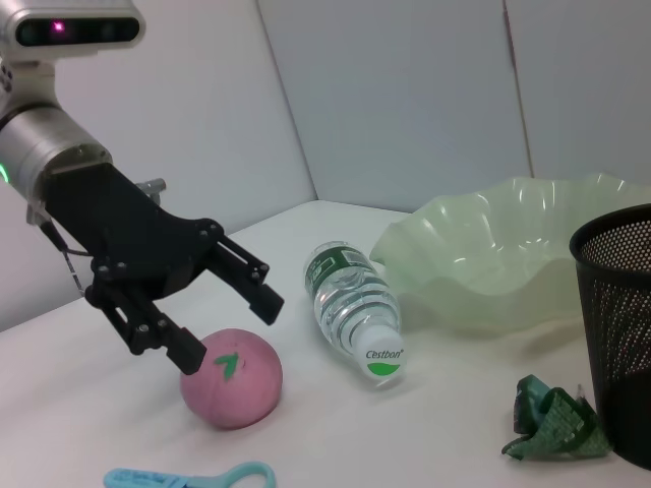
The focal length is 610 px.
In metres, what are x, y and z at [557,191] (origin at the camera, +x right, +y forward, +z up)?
(0.196, 0.537, 0.047)

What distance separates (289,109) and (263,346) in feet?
1.78

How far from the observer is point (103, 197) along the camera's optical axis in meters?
0.37

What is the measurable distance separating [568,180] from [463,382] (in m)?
0.25

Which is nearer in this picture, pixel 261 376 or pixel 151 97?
pixel 261 376

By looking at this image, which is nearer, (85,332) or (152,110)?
(85,332)

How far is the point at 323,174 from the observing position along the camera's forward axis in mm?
885

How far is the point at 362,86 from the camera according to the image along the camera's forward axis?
734mm

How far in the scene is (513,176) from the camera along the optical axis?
1.962 ft

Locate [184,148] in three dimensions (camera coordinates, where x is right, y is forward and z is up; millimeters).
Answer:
(-200, 839, 131)

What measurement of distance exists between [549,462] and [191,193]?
65.1cm

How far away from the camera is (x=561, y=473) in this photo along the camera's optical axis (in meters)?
0.30

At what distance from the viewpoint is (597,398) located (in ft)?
1.04

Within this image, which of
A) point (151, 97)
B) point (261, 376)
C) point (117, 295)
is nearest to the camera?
point (117, 295)

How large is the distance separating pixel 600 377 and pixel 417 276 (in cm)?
20.3

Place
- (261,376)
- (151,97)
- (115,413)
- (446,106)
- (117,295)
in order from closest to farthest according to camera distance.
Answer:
(117,295) < (261,376) < (115,413) < (446,106) < (151,97)

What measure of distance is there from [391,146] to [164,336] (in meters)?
0.45

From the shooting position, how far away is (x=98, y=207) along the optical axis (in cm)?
36.5

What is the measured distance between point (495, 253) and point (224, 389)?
0.903ft

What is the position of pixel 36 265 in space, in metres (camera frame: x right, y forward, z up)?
(-0.373, 0.784, -0.026)

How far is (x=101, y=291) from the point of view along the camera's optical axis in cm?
35.9

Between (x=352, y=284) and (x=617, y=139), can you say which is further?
(x=617, y=139)

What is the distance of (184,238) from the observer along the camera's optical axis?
0.38m
